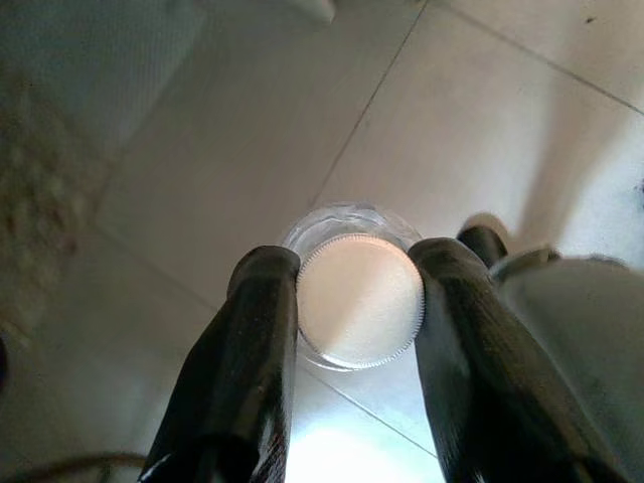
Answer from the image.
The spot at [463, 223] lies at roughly 595 mm from the camera.
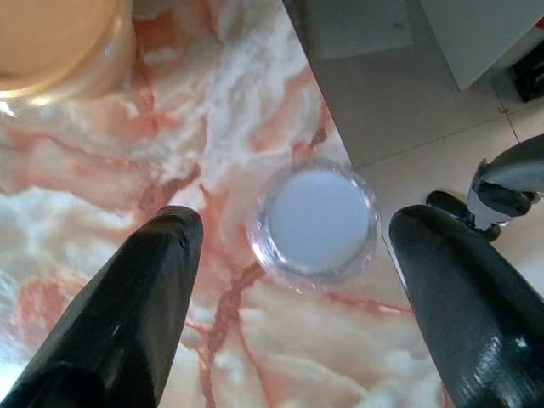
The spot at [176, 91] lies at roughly 245 mm from the camera.
